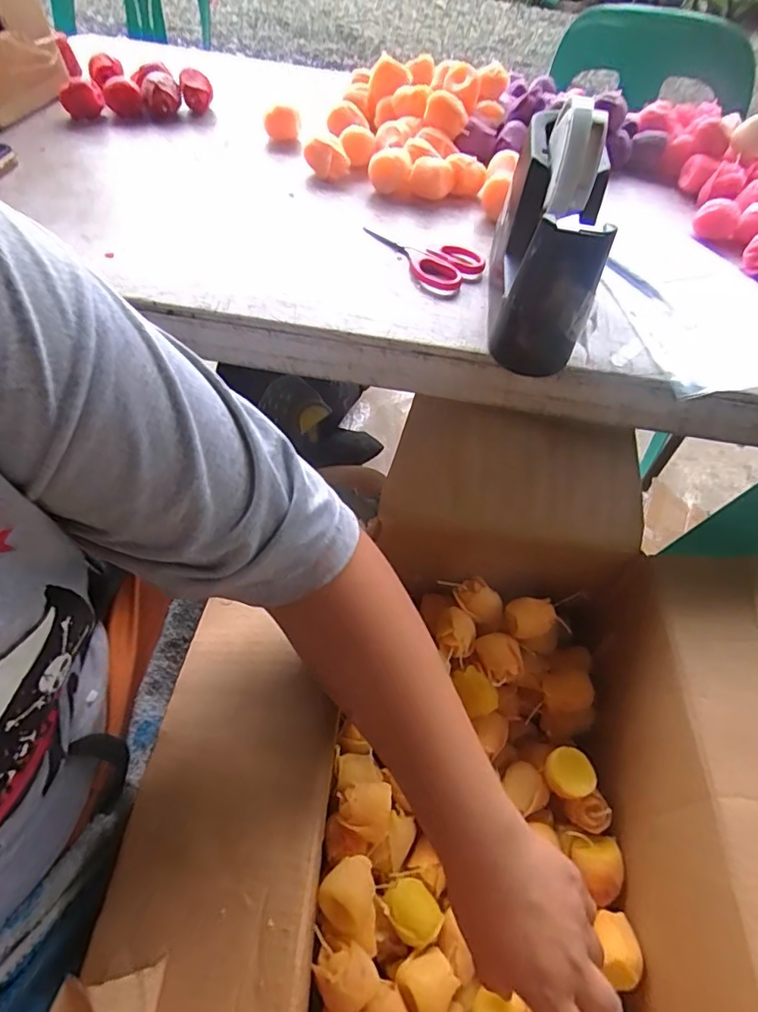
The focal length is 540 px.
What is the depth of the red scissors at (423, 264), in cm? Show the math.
Edges: (368, 235), (484, 261)
Actual size parallel to the image plane ≈ 10.2 cm
Apparent size = √((484 − 368)² + (261 − 235)²) = 119 px
Depth = focal length × actual size ÷ apparent size = 540 × 10.2 ÷ 119 = 46.3 cm
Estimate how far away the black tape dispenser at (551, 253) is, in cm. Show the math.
Edges: (593, 100), (507, 370)
Actual size parallel to the image plane ≈ 20.3 cm
Apparent size = √((593 − 507)² + (370 − 100)²) = 283 px
Depth = focal length × actual size ÷ apparent size = 540 × 20.3 ÷ 283 = 38.7 cm
